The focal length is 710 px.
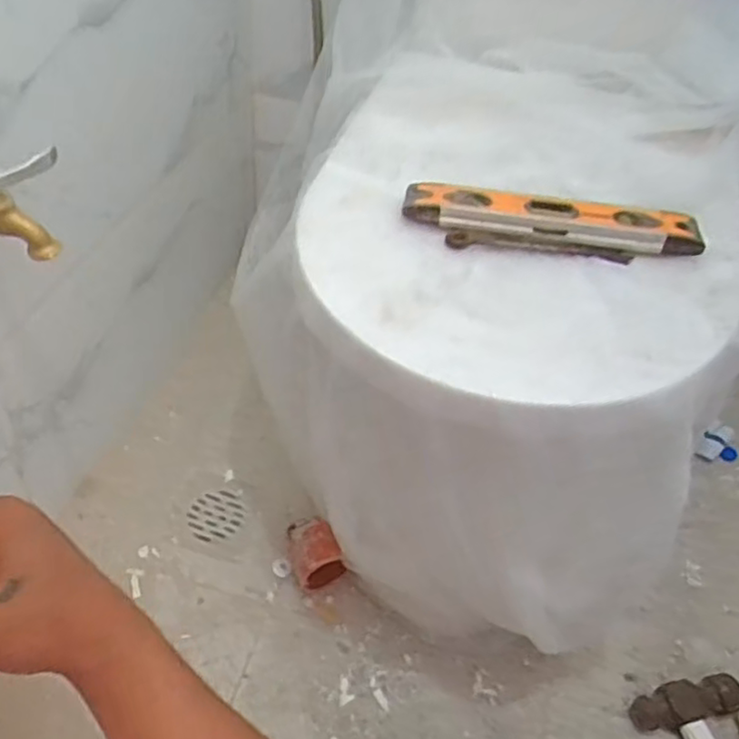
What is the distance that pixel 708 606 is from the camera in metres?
0.807

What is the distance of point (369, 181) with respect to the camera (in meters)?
0.574

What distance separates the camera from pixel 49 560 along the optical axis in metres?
0.367

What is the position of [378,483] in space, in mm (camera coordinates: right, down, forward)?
(7, 89, 554)

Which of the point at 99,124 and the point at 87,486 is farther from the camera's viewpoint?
the point at 87,486

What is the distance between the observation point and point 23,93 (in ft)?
1.918

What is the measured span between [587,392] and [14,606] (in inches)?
13.40

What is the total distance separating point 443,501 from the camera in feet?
1.735

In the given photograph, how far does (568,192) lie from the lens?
0.583 m

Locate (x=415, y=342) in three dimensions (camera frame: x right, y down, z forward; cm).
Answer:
(3.0, -1.8, 46.5)

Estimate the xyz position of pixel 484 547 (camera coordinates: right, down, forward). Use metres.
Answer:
(0.090, 0.139, 0.551)

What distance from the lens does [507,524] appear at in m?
0.517

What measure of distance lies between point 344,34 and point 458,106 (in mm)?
140

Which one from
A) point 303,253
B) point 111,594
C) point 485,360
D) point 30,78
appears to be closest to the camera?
point 111,594

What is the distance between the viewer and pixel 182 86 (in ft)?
2.715

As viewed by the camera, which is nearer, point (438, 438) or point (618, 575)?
point (438, 438)

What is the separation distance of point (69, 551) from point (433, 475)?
248 millimetres

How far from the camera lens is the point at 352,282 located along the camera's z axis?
494mm

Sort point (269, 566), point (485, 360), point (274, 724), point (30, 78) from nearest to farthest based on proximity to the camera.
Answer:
point (485, 360)
point (30, 78)
point (274, 724)
point (269, 566)

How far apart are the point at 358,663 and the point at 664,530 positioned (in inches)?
13.35

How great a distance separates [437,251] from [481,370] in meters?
0.115

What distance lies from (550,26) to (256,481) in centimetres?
60.5
